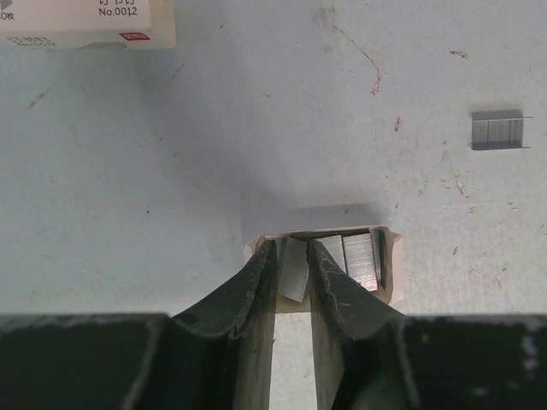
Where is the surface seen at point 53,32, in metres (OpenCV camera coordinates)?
(-0.072, -0.057, 0.125)

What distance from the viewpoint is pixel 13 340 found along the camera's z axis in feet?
0.113

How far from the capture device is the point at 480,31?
14.4 centimetres

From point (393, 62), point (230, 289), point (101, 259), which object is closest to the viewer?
point (230, 289)

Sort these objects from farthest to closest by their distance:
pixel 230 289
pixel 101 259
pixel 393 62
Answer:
pixel 101 259 → pixel 393 62 → pixel 230 289

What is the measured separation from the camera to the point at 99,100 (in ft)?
0.513

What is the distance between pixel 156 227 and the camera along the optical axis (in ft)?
0.542

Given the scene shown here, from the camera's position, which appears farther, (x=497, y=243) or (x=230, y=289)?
(x=497, y=243)

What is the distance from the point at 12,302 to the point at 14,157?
67 mm

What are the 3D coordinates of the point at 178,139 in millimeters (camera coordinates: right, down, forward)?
(-40, -28, 158)

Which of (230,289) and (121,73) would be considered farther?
(121,73)

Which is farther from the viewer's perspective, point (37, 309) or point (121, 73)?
point (37, 309)

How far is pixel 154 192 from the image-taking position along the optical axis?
0.162 m

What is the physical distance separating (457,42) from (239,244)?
0.410ft

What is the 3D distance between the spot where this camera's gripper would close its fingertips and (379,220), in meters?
0.042

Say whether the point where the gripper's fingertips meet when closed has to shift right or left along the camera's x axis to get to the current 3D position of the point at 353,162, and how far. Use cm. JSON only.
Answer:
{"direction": "right", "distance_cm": 2.7}

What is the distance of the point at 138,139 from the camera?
0.520 ft

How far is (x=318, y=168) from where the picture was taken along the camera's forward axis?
0.157 m

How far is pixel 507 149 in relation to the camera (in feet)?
0.497

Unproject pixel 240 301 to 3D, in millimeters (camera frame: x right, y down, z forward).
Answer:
(-8, 23, 88)

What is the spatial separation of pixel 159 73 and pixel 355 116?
83 mm

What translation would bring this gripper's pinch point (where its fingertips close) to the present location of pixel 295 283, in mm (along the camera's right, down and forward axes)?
(2, 16, 11)

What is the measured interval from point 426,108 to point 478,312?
98 millimetres

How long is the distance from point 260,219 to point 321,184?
0.102 ft

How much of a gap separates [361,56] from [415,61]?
23 millimetres

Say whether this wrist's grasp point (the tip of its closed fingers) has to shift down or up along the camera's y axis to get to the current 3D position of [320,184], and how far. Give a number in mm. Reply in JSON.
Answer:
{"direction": "up", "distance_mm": 27}

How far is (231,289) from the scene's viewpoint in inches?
3.77
